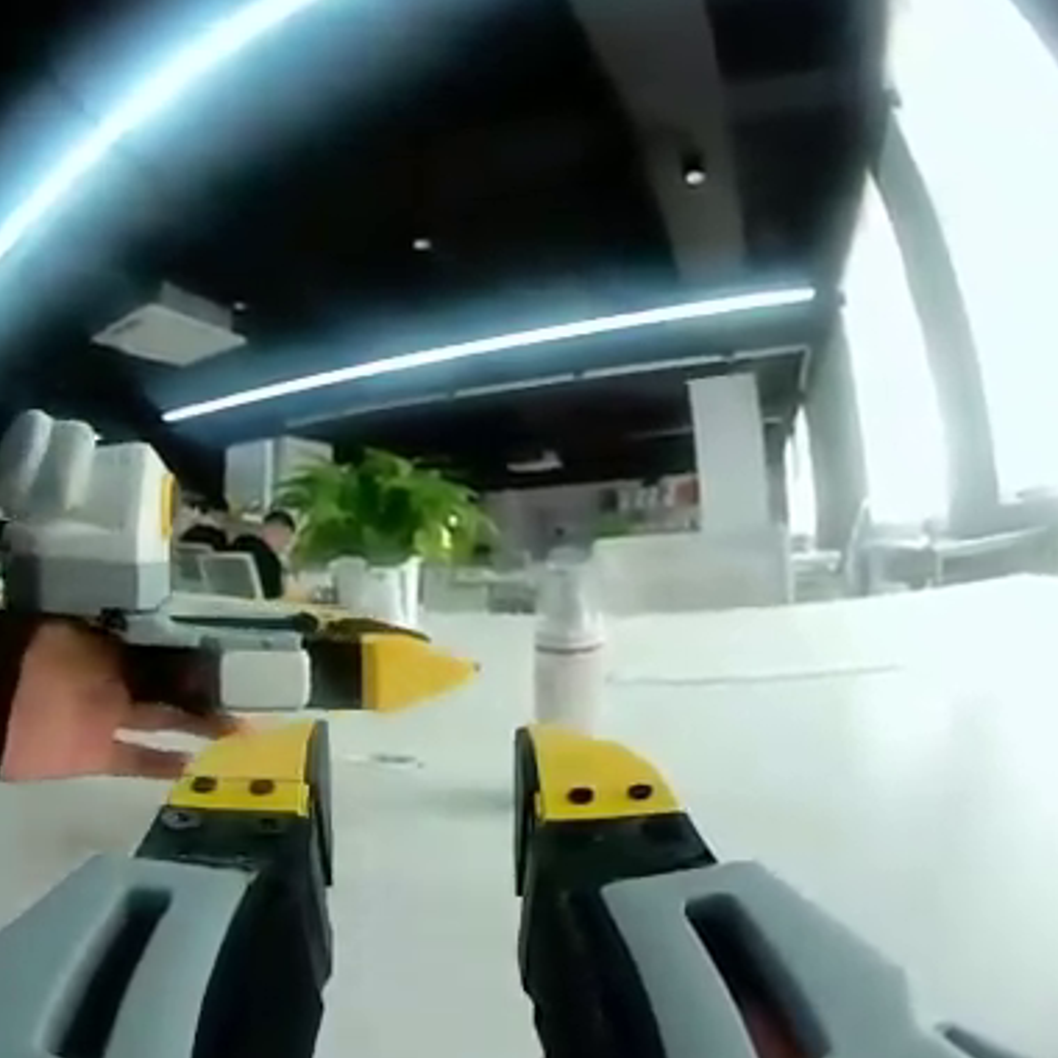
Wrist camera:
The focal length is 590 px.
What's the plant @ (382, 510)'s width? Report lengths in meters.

about 0.185 m

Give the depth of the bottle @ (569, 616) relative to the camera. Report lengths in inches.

about 10.8 in

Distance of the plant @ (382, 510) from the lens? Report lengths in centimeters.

about 95.6 cm

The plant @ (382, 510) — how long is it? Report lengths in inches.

about 13.1 in

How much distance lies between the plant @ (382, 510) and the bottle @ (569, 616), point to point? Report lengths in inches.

about 27.6 in

